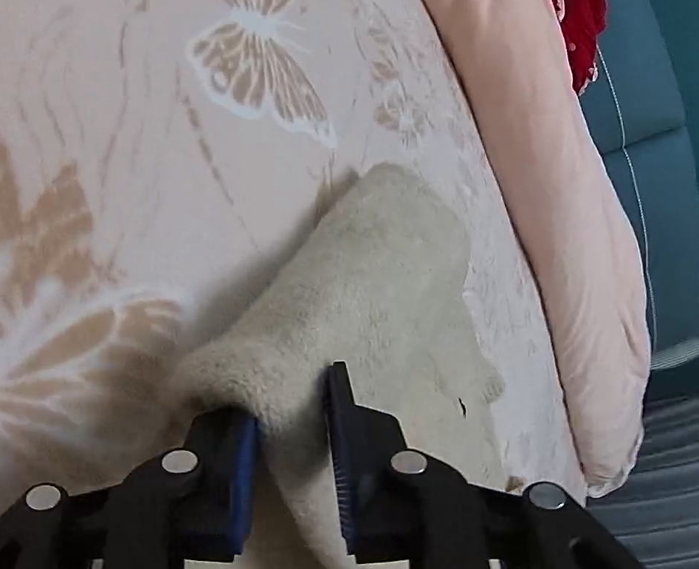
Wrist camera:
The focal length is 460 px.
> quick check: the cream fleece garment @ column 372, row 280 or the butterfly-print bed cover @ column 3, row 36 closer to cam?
the butterfly-print bed cover
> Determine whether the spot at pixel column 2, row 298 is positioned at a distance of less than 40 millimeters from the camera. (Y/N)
N
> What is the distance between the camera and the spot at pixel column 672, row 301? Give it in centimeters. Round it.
156 centimeters
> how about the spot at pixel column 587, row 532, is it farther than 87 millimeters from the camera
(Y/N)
N
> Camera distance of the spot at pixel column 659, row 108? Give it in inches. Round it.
48 inches
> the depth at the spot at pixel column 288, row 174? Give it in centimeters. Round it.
20 centimeters
